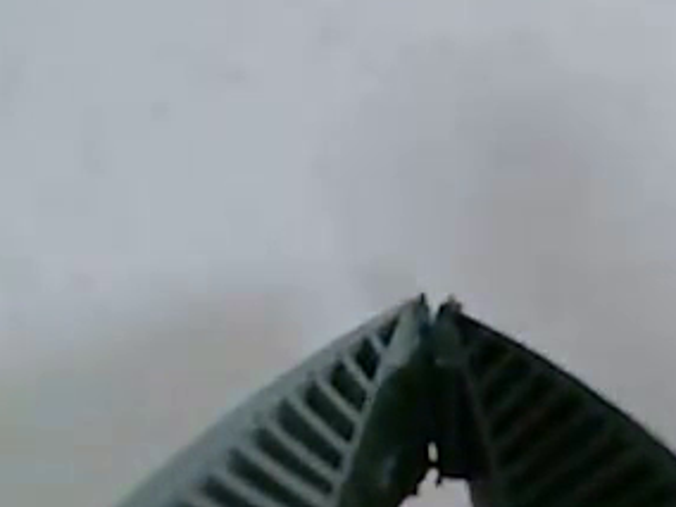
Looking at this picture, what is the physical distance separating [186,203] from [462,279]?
0.044 m

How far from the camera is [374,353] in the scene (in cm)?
12.0

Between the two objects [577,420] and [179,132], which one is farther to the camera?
[179,132]

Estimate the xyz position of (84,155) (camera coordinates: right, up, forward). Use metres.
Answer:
(-0.039, 0.015, 0.172)

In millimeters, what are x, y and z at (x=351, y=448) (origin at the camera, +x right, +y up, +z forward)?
(1, -18, 105)

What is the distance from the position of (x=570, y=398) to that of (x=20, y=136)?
0.101 meters

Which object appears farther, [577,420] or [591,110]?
[591,110]

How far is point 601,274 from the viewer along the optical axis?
0.536 feet

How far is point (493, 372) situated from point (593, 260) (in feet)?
0.174

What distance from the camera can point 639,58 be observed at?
0.176 m

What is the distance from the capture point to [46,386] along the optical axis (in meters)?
0.161

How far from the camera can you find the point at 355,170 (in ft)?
0.559

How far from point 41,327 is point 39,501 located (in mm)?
24

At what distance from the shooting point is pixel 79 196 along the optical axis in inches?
6.69

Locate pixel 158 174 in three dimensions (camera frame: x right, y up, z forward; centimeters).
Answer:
(-2.7, 1.2, 17.1)

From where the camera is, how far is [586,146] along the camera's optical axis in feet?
0.559

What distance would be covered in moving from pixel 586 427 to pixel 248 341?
6.7 centimetres

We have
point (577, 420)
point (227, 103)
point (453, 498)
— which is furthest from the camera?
point (227, 103)

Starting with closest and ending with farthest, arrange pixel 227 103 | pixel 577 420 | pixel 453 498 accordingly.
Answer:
pixel 577 420, pixel 453 498, pixel 227 103

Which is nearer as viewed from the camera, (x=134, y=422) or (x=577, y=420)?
(x=577, y=420)

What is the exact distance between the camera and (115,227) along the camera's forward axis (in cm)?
16.8

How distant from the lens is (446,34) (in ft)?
0.583

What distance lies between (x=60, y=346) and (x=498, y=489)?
0.267 feet
